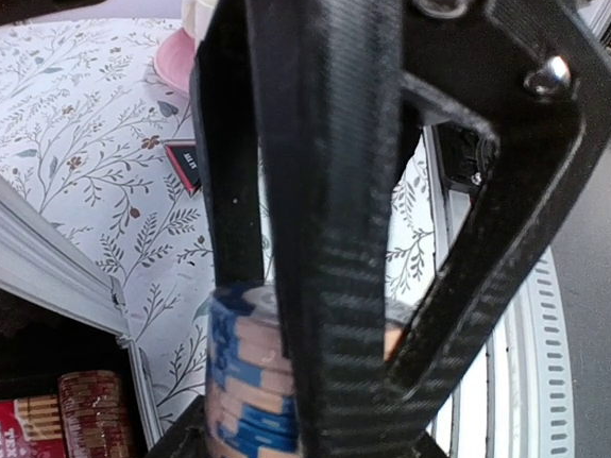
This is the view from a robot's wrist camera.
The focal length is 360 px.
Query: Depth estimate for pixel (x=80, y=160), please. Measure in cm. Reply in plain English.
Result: 28 cm from the camera.
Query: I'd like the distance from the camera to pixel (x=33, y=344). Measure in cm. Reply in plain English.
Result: 15 cm.
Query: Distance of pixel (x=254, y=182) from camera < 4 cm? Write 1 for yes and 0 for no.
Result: 0
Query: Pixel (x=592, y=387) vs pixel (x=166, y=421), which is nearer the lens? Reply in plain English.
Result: Pixel (x=166, y=421).
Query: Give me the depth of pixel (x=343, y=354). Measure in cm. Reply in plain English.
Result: Approximately 4 cm.
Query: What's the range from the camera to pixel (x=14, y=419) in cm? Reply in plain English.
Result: That's 14 cm.
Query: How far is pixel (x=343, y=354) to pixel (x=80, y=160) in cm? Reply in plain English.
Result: Just about 33 cm.
